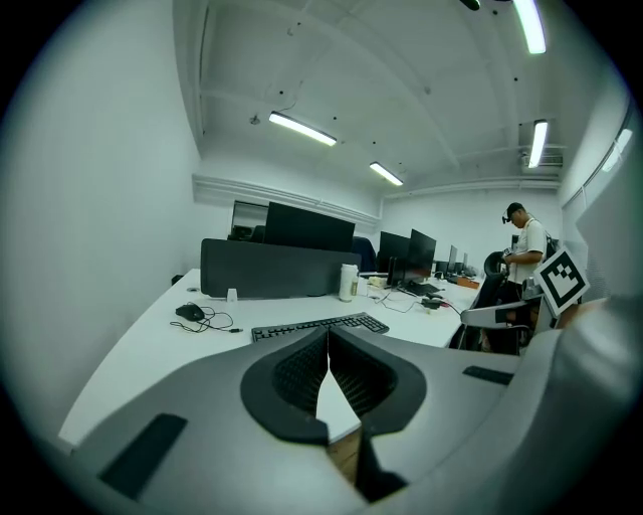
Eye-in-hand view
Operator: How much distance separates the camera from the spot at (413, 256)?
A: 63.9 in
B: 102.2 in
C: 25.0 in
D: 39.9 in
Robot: D
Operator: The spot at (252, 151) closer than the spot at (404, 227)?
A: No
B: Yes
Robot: B
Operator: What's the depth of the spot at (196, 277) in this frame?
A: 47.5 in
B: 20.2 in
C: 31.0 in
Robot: C
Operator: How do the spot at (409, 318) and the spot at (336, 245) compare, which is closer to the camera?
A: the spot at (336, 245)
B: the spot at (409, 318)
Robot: B
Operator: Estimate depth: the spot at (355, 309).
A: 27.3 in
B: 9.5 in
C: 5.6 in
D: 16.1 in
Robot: A
